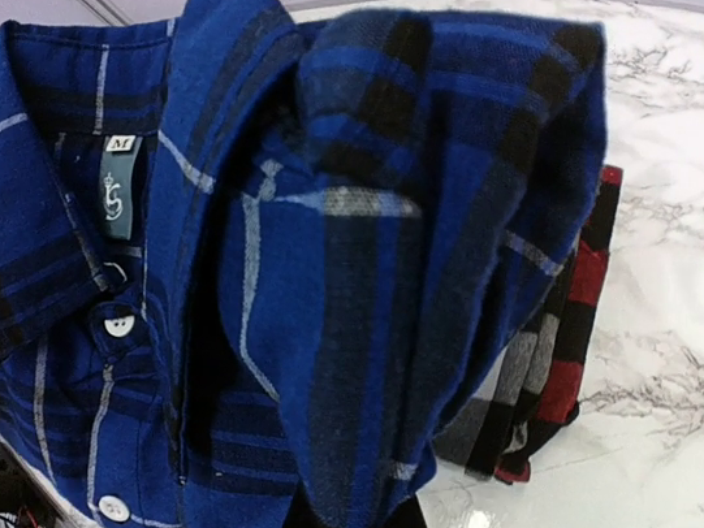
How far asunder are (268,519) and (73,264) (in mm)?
95

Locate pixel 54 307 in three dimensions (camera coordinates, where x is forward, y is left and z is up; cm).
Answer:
(11.9, 9.3, -1.5)

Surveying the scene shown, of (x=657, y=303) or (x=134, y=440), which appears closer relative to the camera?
(x=134, y=440)

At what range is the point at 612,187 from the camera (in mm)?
270

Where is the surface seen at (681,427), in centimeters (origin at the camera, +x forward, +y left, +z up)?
(23.4, -22.4, -11.2)

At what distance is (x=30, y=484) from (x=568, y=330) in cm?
64.8

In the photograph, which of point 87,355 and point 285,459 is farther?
point 87,355

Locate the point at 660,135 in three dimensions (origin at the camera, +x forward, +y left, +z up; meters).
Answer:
(0.298, -0.254, 0.102)

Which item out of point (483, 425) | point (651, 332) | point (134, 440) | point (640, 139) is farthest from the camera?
point (640, 139)

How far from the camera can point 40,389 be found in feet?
0.398

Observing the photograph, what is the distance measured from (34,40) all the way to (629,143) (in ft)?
1.281

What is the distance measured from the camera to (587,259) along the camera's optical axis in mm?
249

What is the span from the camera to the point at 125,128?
0.452ft

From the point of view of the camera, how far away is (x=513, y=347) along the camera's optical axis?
0.664 ft

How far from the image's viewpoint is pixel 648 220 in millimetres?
286

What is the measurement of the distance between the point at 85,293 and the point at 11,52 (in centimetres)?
9.6

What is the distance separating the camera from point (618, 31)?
33.8cm

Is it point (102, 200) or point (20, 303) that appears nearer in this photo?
point (20, 303)

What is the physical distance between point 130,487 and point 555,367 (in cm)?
21.6

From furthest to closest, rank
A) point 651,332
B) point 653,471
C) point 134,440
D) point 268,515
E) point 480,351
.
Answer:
point 651,332 > point 653,471 > point 134,440 > point 268,515 > point 480,351

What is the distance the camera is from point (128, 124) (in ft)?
0.452

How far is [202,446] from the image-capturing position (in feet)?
0.339

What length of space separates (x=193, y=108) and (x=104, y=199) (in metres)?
0.079
